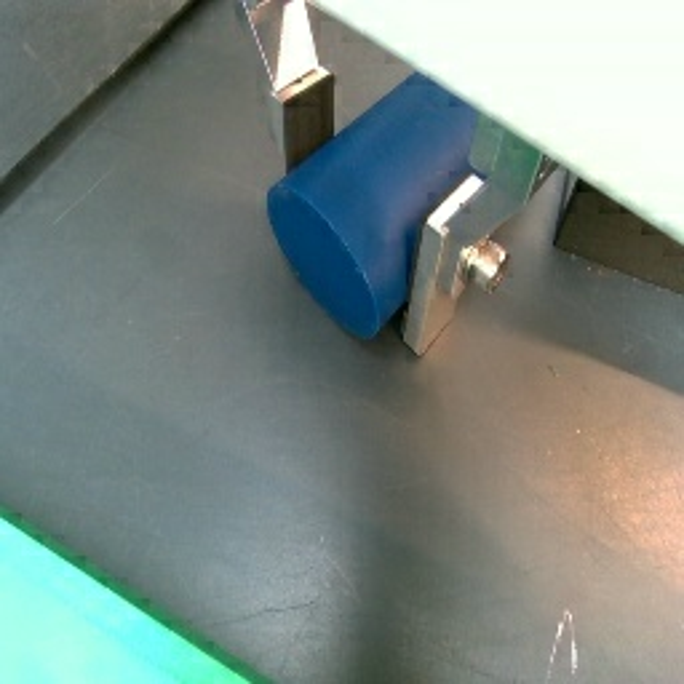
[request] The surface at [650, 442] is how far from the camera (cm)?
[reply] 12.1cm
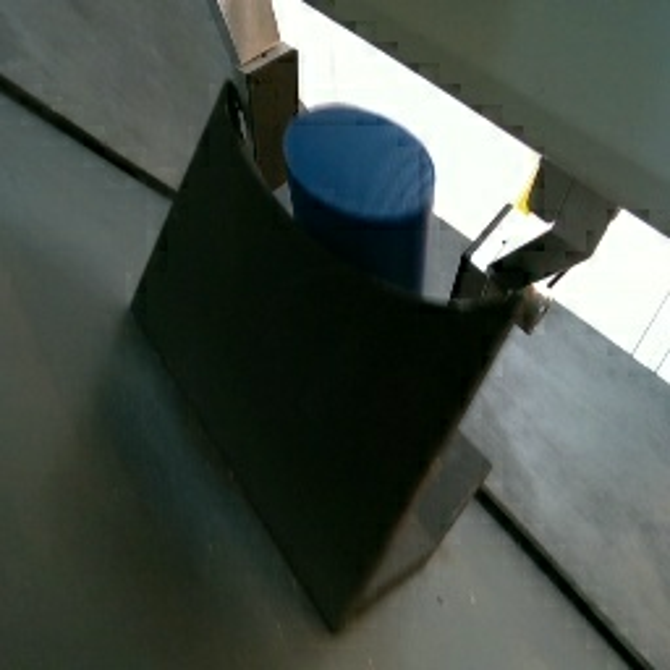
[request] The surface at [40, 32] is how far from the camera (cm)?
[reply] 28.9cm
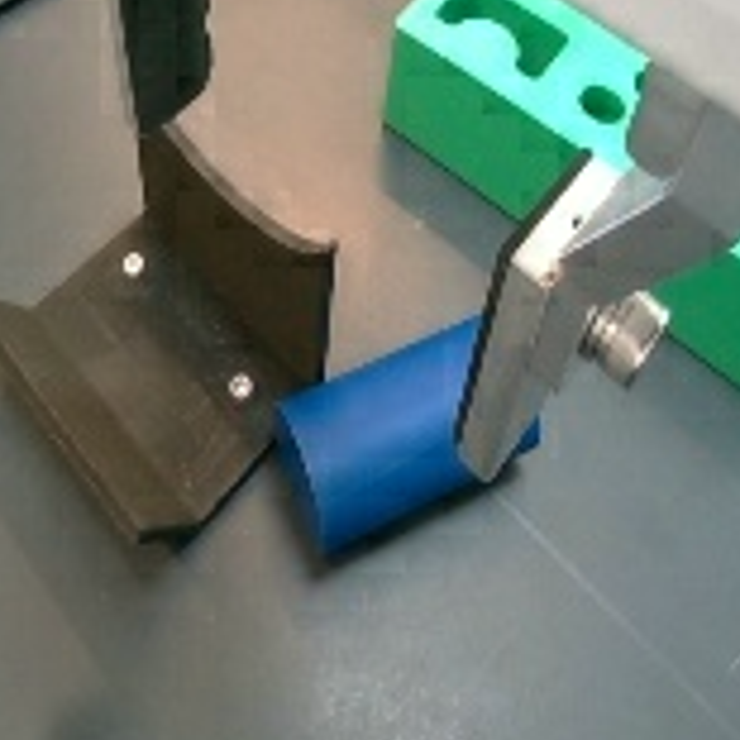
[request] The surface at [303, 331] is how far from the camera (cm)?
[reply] 31.6cm
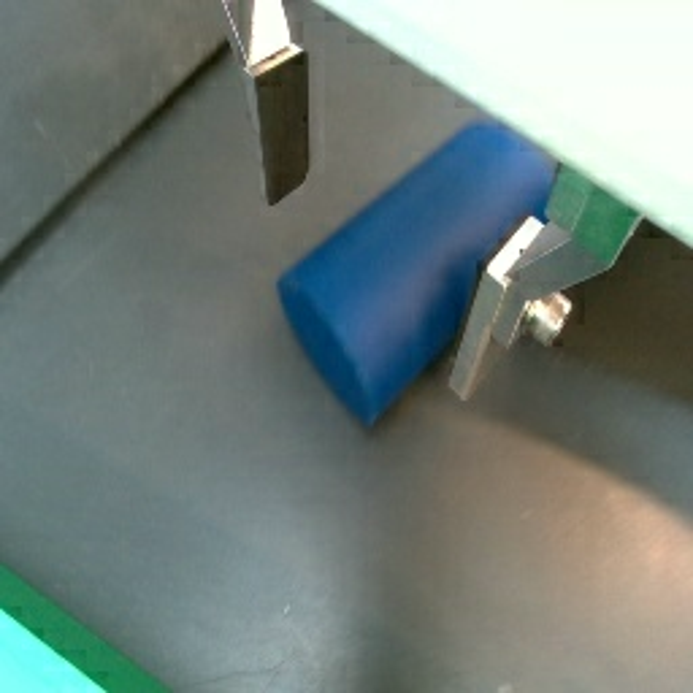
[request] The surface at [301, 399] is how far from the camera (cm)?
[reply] 15.8cm
